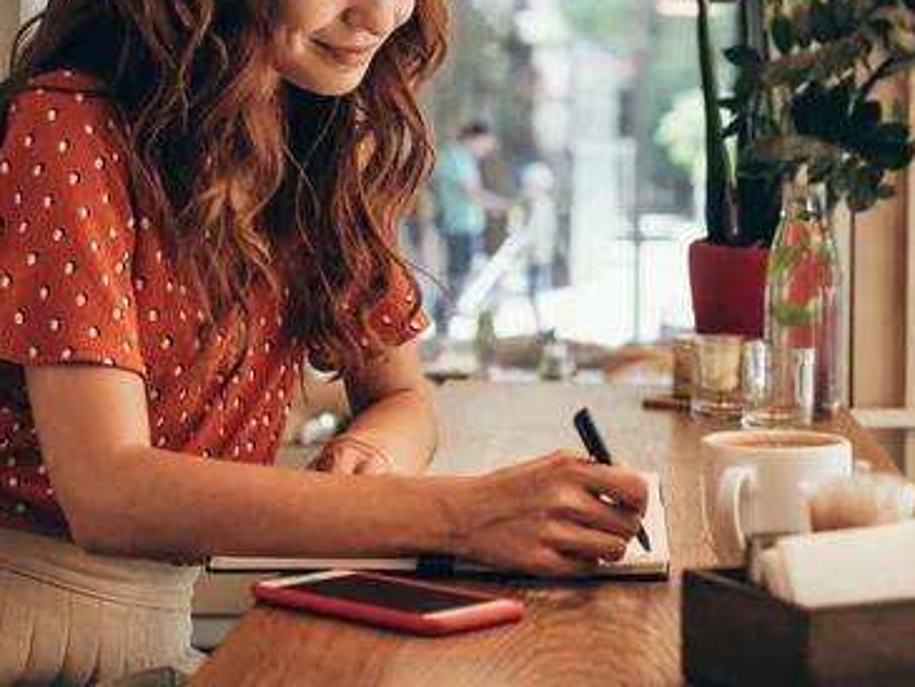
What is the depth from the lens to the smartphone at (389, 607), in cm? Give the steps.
Opposite edges: (270, 579), (505, 625)
Physical size parallel to the image plane ~ 15.6 cm
Size in the image = sqrt((505 - 270)**2 + (625 - 579)**2) = 239 px
Focal length ~ 1800 px
Distance = focal length * physical size / size in the image = 1800 * 15.6 / 239 = 117.5 cm
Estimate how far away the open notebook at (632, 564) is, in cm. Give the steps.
Opposite edges: (210, 561), (671, 561)
Physical size parallel to the image plane ~ 33.3 cm
Size in the image = 671 - 210 = 461 px
Distance = focal length * physical size / size in the image = 1800 * 33.3 / 461 = 130.0 cm
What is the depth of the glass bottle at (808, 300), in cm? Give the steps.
Opposite edges: (817, 184), (817, 417)
Physical size parallel to the image plane ~ 27.2 cm
Size in the image = 417 - 184 = 233 px
Distance = focal length * physical size / size in the image = 1800 * 27.2 / 233 = 210.1 cm
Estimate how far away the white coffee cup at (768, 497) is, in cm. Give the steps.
Opposite edges: (701, 467), (854, 467)
Physical size parallel to the image plane ~ 10.2 cm
Size in the image = 854 - 701 = 153 px
Distance = focal length * physical size / size in the image = 1800 * 10.2 / 153 = 120.0 cm
